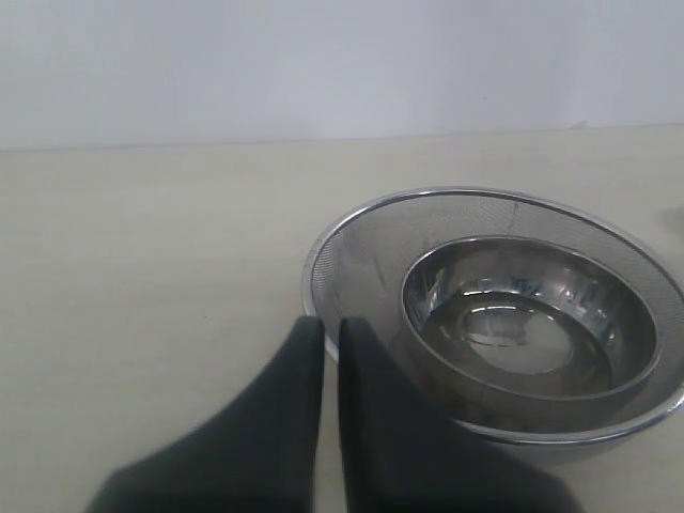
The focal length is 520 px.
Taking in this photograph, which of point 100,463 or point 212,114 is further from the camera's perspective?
point 212,114

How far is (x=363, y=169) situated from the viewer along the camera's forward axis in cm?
61.8

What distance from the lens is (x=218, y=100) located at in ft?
2.151

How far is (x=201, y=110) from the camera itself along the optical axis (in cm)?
66.2

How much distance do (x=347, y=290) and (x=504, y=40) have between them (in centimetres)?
42.6

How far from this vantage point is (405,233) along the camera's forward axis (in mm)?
407

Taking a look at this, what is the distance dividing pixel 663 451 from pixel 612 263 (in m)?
0.112

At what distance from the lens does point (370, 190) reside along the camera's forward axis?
571mm

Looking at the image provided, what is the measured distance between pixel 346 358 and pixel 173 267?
0.389 m

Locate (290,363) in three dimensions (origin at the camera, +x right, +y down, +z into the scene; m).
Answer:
(-0.009, 0.023, 0.092)

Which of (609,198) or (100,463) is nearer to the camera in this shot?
(100,463)

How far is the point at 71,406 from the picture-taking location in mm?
334

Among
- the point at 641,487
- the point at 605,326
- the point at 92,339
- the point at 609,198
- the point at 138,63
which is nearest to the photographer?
the point at 641,487

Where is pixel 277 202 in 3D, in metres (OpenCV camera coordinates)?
(-0.066, -0.032, 0.554)

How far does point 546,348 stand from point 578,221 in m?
0.108

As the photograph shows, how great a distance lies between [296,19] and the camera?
1.984ft

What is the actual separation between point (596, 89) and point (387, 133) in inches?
10.68

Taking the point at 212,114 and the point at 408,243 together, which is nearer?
the point at 408,243

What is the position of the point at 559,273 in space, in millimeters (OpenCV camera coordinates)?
(142, 26, 344)

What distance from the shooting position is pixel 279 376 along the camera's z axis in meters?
0.087

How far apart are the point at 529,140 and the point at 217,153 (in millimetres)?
399

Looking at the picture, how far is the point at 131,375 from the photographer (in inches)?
13.96

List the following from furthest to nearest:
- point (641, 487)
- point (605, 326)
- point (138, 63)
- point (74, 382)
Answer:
point (138, 63)
point (74, 382)
point (605, 326)
point (641, 487)
